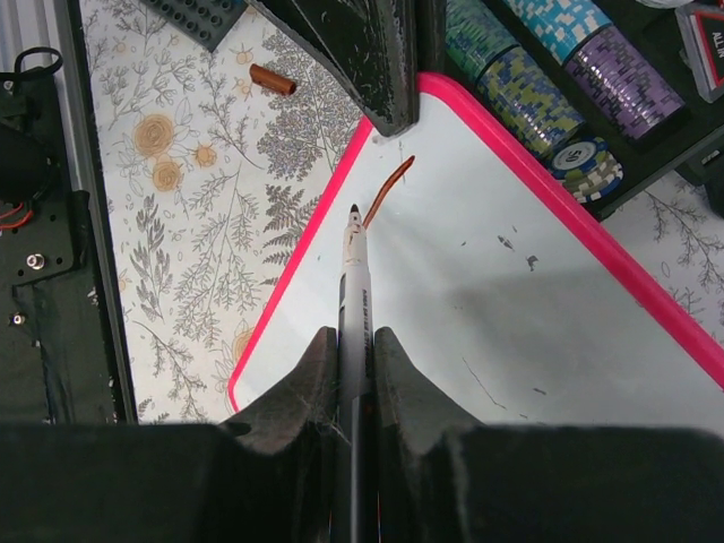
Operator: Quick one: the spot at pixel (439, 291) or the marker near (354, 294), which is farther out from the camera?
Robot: The spot at pixel (439, 291), by depth.
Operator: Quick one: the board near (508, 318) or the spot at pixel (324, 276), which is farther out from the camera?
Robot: The spot at pixel (324, 276), by depth.
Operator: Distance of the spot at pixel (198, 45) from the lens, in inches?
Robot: Its depth is about 17.2 inches.
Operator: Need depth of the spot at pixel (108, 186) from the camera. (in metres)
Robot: Maybe 0.437 metres.
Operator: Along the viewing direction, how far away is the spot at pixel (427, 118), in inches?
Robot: Close to 6.2 inches.
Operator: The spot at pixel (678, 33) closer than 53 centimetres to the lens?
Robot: yes
